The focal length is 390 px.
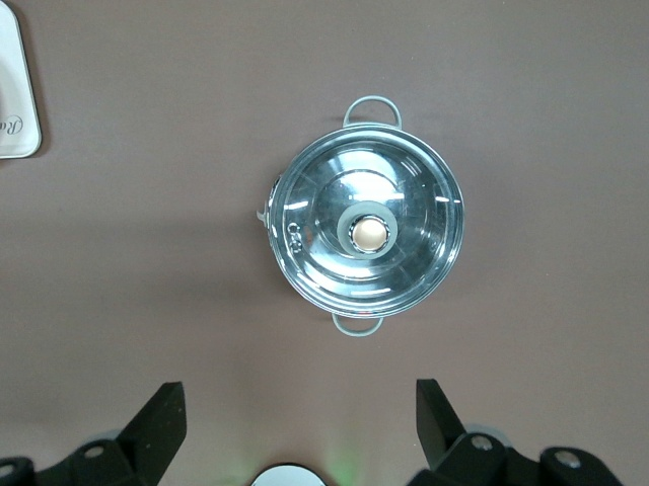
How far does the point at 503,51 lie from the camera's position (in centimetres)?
56.0

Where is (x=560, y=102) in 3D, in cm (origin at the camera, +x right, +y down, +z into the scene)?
(34.4, -21.0, 57.4)

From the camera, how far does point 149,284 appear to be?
642mm

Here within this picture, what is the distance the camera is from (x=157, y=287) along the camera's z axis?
64.3 cm

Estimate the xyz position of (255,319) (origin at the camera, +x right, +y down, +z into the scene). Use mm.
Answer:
(-120, 125, 652)

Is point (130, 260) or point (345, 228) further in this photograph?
point (130, 260)

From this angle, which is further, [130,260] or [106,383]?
[106,383]

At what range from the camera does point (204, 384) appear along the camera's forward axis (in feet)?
2.225

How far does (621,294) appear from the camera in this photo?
0.633 m

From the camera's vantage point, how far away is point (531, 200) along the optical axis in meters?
0.604

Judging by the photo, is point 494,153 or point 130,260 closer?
point 494,153

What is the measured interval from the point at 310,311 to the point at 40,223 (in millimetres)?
457

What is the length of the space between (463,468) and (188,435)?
0.729 metres

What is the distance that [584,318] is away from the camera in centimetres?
64.3

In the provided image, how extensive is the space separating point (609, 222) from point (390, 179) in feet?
1.176

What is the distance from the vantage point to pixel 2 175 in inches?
23.93

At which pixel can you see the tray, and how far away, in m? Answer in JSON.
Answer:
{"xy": [15, 101], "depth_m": 0.581}

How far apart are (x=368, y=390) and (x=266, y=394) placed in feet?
0.583
